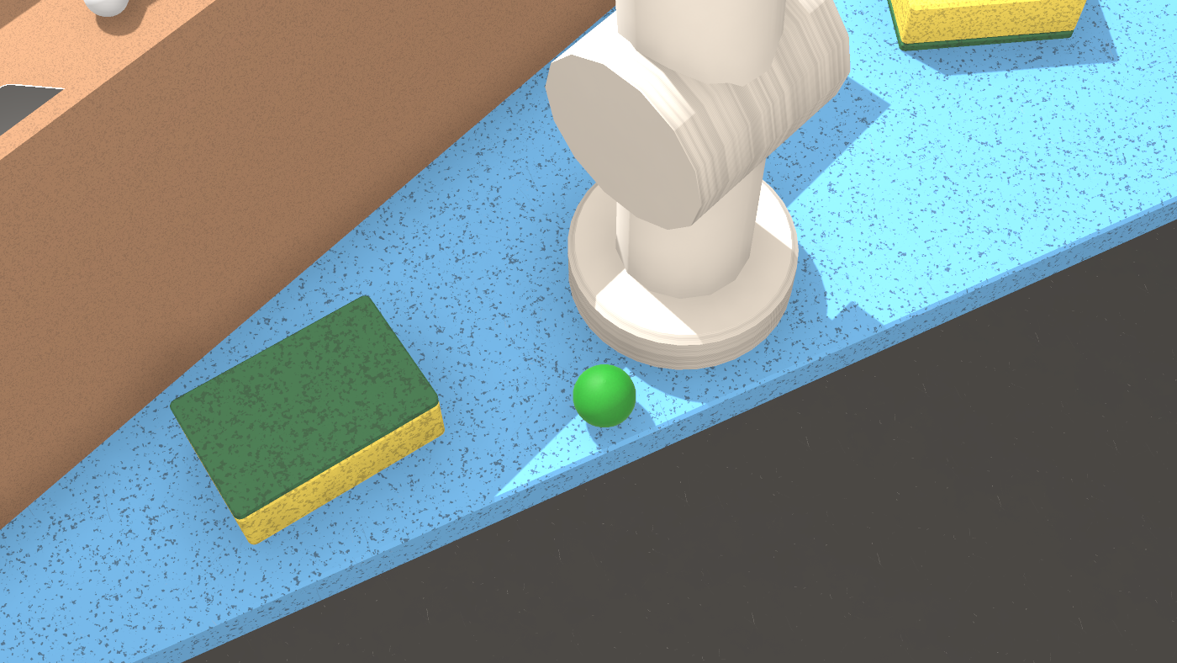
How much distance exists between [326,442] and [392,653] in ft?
3.25

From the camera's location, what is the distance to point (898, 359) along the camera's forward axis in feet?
6.04

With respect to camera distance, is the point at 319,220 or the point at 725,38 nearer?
the point at 725,38

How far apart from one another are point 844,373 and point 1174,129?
98.2 cm

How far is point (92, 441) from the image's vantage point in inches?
30.03

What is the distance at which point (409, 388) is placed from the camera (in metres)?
0.74

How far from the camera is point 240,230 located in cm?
75.1

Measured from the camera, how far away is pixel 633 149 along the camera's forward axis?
648 millimetres

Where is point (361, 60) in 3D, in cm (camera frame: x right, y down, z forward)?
(-11.4, -13.6, 74.1)

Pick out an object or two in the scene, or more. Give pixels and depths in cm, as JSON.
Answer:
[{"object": "sponge", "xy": [309, 418], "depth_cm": 73.2}]

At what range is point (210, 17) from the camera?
2.082 ft

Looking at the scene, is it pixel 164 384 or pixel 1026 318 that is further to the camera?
pixel 1026 318

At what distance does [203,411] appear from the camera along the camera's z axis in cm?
73.5

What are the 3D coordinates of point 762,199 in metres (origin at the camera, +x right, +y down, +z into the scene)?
(0.095, -0.072, 0.802)

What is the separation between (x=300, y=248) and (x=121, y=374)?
119 millimetres

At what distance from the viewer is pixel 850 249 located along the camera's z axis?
2.713ft

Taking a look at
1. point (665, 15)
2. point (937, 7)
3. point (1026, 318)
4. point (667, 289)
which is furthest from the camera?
point (1026, 318)

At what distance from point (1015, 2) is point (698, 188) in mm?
340
